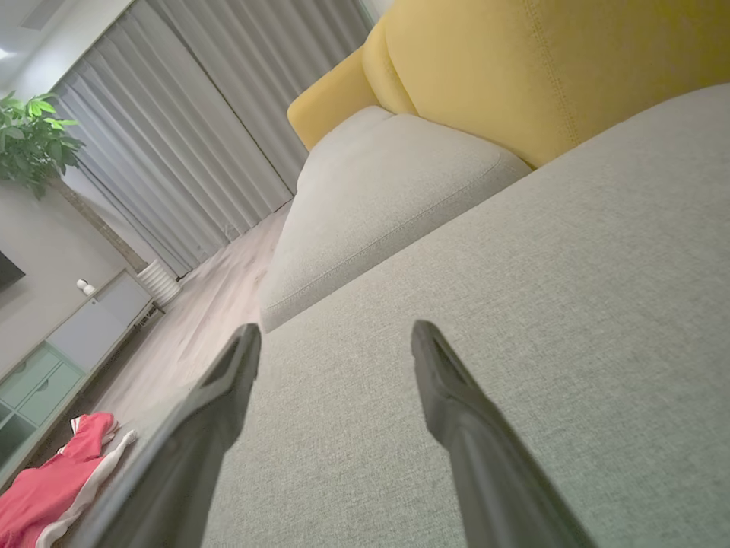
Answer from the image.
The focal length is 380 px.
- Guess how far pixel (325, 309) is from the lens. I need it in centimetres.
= 44.6
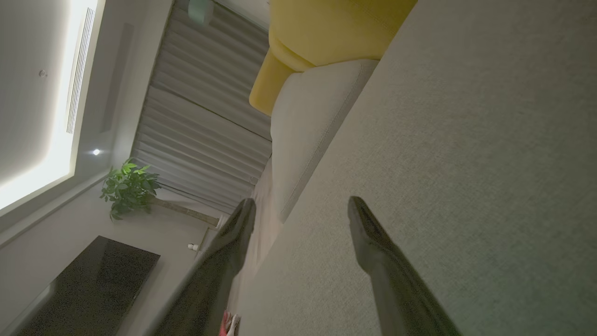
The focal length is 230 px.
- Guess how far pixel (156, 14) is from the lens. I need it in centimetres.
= 302.3
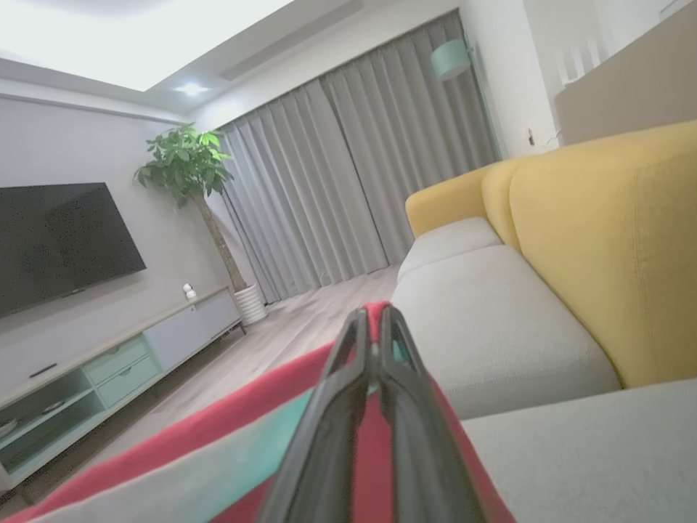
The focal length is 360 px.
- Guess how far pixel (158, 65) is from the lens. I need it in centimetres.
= 321.7
